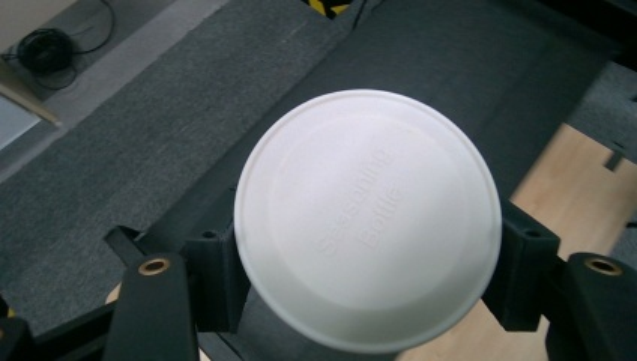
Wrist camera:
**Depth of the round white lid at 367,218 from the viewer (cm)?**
Somewhere near 8.3 centimeters.

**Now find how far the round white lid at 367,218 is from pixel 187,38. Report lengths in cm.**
About 180.4 centimeters, straight-line.

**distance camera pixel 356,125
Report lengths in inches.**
Close to 3.5 inches.

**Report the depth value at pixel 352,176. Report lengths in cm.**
8.6 centimeters.

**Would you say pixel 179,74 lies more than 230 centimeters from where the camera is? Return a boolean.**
false

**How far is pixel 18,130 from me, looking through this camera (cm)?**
Depth: 140.0 centimeters.

